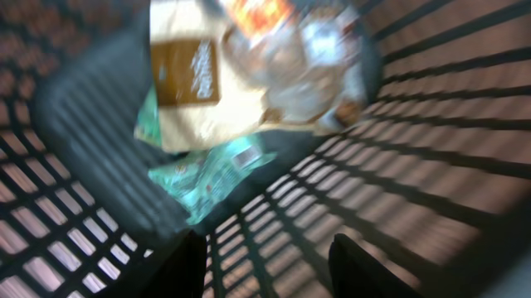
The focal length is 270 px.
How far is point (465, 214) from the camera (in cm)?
13.6
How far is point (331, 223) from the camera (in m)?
0.194
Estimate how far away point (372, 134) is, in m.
0.267
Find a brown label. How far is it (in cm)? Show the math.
Pixel: (183, 57)
Opposite edges: (182, 39), (187, 104)
Apparent size = √((187 − 182)² + (104 − 39)²) = 65 px
True size ≈ 6.3 cm
Depth = focal length × true size / apparent size = 270 × 6.3 / 65 = 26.2 cm
